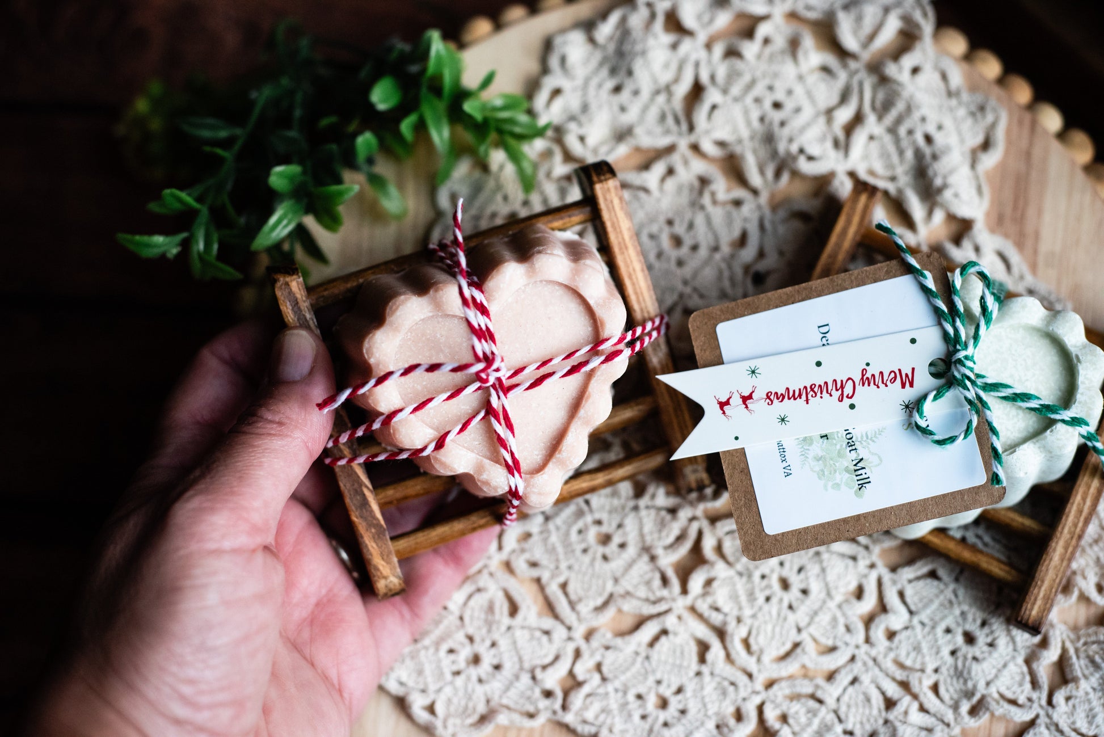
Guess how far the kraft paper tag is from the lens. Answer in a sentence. I'd estimate 23.8 cm.
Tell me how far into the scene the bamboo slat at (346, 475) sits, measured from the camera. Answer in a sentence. Its depth is about 24.9 cm.
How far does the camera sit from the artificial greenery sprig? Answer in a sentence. The artificial greenery sprig sits about 28.5 cm away.
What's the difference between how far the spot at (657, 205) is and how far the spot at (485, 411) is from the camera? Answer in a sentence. That's about 6.6 cm.
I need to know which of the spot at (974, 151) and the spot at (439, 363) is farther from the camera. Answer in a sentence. The farther one is the spot at (974, 151).
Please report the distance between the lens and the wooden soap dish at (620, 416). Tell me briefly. Depth: 26.8 cm.
